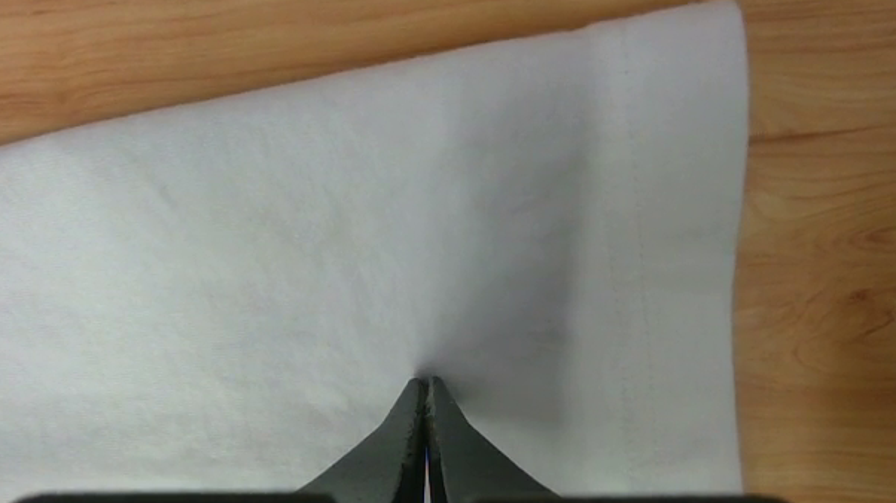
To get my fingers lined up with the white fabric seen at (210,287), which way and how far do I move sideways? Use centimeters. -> left by 5.5 cm
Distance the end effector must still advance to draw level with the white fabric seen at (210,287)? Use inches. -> 0.7 in
